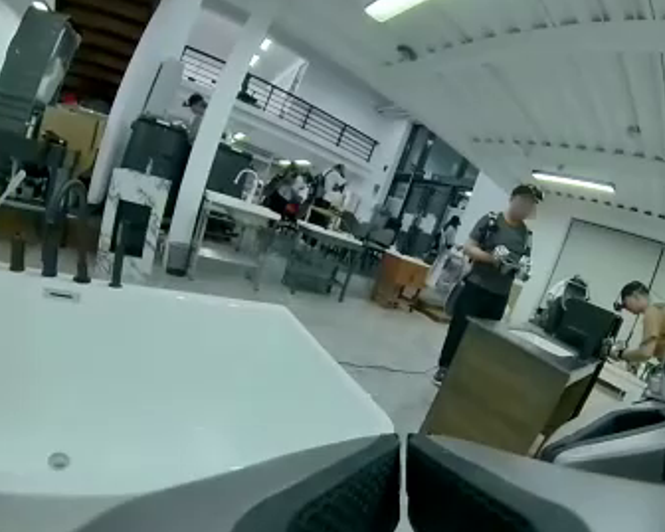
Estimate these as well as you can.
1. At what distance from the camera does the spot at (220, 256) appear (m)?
2.895 m.
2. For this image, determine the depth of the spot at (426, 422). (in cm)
I'd estimate 124.4 cm.
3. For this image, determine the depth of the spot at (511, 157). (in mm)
The depth is 3734 mm.
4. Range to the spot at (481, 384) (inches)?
It's about 41.2 in away.
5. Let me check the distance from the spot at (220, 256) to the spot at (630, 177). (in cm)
Around 452.8 cm.
